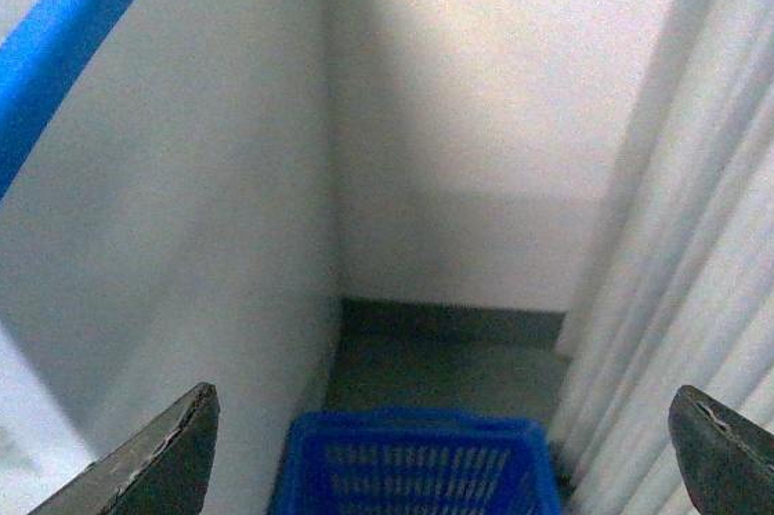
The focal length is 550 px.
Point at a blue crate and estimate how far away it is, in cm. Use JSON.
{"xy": [408, 506], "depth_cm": 77.7}
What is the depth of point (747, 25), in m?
0.438
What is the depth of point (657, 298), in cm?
59.2
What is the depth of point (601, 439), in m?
0.732
